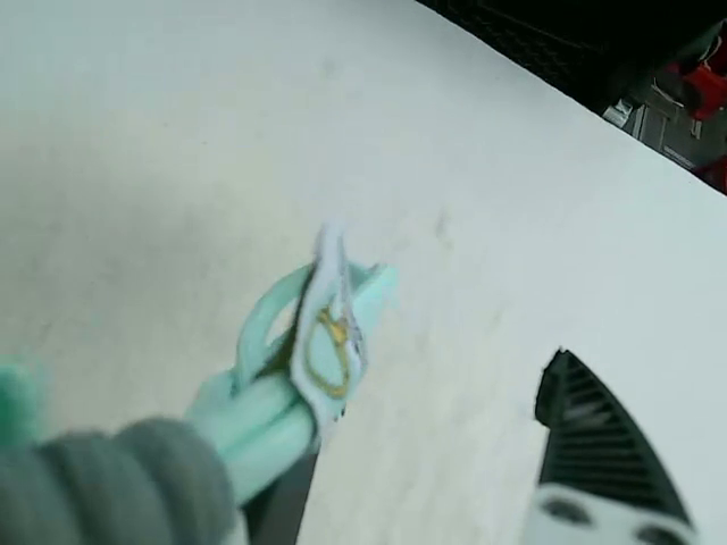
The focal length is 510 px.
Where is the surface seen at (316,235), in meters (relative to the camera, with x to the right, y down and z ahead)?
(-0.035, -0.022, 0.308)

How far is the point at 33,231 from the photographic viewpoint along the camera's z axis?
26.1 centimetres

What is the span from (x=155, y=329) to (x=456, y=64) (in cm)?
29.9

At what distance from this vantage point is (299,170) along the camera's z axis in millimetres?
323

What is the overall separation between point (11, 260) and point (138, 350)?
7.6 centimetres

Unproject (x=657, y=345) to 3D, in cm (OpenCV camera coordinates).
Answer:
(19.5, 5.1, 35.6)

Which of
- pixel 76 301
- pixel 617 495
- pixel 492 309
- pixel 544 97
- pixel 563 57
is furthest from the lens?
pixel 563 57

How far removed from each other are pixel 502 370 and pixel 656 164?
0.25 metres

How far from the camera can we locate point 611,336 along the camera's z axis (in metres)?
0.35

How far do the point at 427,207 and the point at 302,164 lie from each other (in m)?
0.09

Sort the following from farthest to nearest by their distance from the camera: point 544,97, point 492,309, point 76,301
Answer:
point 544,97, point 492,309, point 76,301

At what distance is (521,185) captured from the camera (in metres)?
0.38

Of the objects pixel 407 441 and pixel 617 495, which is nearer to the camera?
pixel 617 495

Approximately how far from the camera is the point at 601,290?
14.20 inches

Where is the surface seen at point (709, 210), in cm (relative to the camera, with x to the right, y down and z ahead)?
(28.1, -5.2, 43.2)

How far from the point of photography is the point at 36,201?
0.878ft

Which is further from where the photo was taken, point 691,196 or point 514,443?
point 691,196

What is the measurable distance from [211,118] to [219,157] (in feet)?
0.09

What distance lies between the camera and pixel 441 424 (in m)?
0.29

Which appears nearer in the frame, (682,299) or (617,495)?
(617,495)

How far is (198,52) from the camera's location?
335 mm

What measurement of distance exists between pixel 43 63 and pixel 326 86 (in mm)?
170

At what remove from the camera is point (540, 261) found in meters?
0.35
